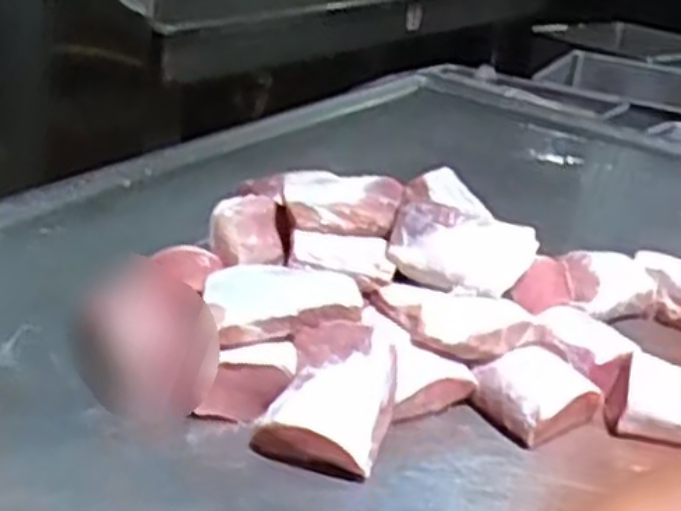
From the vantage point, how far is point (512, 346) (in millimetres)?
1099

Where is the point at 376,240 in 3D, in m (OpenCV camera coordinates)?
(0.045, -0.019, 1.208)

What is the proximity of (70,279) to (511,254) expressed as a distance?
0.703m

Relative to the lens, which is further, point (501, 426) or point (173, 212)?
point (173, 212)

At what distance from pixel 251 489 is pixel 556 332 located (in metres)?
0.422

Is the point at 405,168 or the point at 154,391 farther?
the point at 405,168

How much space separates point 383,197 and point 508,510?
0.476 meters

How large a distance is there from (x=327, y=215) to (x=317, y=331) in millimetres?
233

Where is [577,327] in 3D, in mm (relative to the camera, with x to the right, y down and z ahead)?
(286, 87, 1144)

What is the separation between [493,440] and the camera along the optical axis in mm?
1040

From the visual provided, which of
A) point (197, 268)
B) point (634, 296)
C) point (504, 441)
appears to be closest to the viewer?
point (504, 441)

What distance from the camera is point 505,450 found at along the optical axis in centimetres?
102.7

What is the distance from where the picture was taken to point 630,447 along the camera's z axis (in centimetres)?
106.5

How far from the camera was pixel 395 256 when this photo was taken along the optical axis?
117.6cm

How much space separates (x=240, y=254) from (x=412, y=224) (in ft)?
0.711

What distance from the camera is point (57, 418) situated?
99.4cm

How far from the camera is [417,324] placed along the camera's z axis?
112.0cm

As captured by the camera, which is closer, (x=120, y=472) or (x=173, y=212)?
(x=120, y=472)

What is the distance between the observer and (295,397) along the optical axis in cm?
97.5

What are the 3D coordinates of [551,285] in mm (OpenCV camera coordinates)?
(272, 39, 1220)

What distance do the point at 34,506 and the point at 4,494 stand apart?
0.112 ft

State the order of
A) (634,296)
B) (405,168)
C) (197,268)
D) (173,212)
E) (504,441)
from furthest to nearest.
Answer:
(405,168) > (173,212) > (634,296) > (197,268) > (504,441)

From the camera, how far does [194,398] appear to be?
40.08 inches
